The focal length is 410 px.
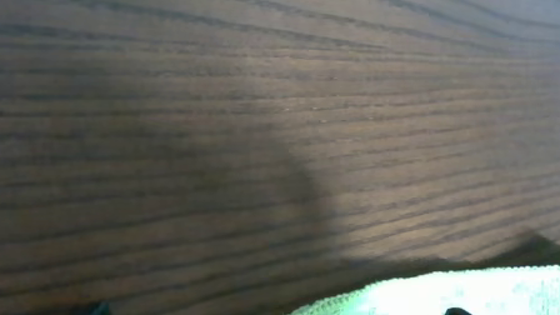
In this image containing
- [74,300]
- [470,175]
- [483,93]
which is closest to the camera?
[74,300]

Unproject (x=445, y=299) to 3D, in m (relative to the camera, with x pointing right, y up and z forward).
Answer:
(0.059, -0.051, 0.143)

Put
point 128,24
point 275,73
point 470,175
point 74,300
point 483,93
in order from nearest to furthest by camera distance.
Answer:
point 74,300
point 128,24
point 275,73
point 470,175
point 483,93

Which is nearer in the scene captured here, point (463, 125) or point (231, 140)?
point (231, 140)

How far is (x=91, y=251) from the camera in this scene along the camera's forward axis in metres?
0.100

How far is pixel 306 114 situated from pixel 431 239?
69 mm

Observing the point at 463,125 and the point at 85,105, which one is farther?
the point at 463,125

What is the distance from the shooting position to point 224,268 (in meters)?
0.115

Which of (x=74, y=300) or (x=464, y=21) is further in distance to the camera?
(x=464, y=21)

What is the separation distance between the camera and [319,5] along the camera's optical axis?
0.164 meters

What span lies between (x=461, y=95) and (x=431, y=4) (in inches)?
1.88

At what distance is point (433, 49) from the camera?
19.3 centimetres

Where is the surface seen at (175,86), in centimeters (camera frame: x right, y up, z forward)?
(-3.2, 2.1, 12.4)

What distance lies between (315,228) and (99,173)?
0.068 metres

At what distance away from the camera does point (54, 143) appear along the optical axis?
0.338 ft

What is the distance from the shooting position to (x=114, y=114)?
0.370ft

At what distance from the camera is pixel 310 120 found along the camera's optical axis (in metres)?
0.146

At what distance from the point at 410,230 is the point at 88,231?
11.2 cm

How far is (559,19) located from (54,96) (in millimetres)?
298

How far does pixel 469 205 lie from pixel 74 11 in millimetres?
163

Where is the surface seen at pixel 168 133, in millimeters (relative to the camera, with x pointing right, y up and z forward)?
(-33, 7, 119)

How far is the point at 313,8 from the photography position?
163 millimetres

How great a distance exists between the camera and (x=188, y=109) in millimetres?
124
